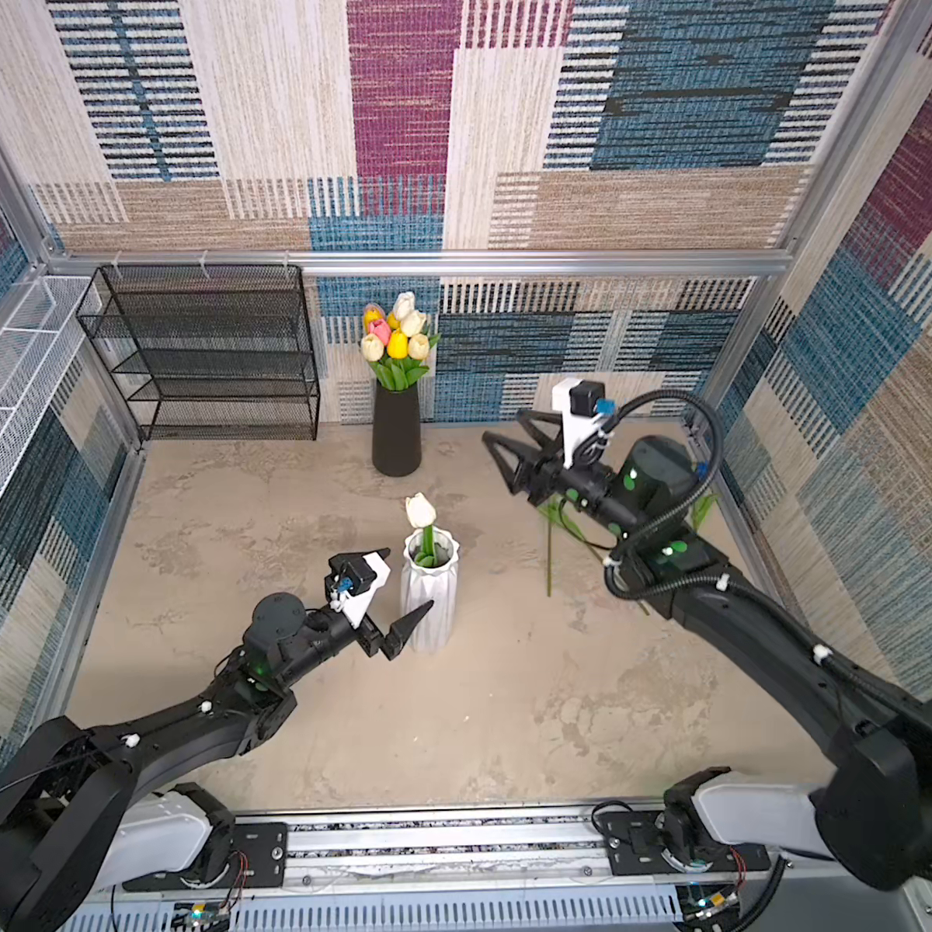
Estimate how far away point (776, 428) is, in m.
1.044
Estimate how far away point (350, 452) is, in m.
1.201
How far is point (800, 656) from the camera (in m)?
0.479
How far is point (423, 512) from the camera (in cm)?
72.6
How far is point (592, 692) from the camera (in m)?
0.883
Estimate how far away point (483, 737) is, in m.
0.840
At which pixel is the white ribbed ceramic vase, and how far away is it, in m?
(436, 585), 0.770 m
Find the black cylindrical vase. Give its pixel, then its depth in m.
(397, 417), 1.080 m
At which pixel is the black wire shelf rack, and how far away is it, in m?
(251, 371), 1.172 m
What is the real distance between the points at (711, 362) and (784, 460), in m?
0.263
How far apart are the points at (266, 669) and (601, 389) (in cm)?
46.2
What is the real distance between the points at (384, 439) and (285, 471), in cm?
20.9
